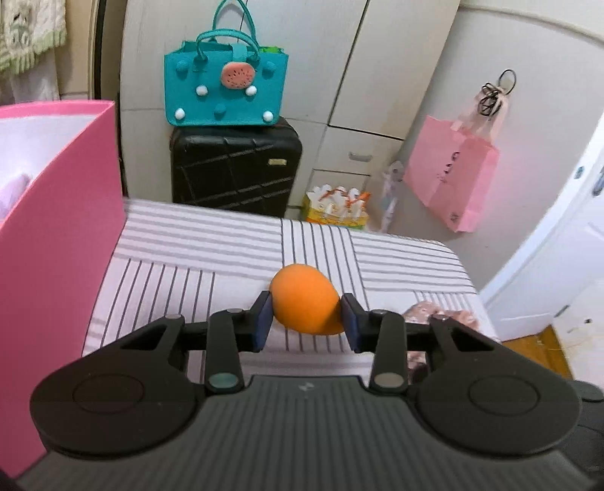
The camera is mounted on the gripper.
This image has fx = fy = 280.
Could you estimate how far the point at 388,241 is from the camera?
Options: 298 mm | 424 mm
298 mm
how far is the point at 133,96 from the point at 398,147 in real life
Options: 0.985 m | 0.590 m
0.985 m
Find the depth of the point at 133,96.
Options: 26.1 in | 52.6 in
26.1 in
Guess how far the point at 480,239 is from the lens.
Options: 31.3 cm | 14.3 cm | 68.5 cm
68.5 cm
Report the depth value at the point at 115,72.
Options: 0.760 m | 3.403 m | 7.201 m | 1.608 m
0.760 m
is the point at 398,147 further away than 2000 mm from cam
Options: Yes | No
No
